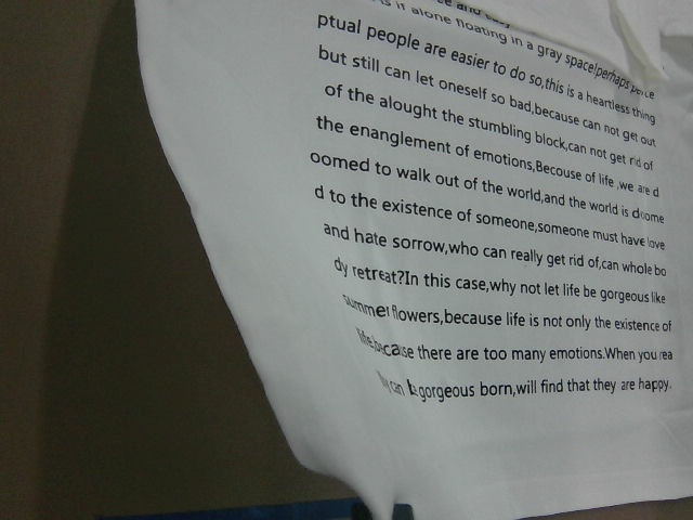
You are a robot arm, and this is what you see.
[request] If you measured from the camera, would point (x=448, y=380) or point (x=147, y=431) be closer? Tell me briefly.
[reply] point (x=147, y=431)
[request] Which is nearer to us in this shot, point (x=425, y=299) or point (x=204, y=485)? Tell me briefly.
[reply] Point (x=204, y=485), I think.
[request] Point (x=322, y=440) nearer to the lens than point (x=612, y=258)? Reply YES or NO.
[reply] YES
[request] Could you check if point (x=297, y=46) is closer to the camera than 16 centimetres? Reply YES or NO.
[reply] NO
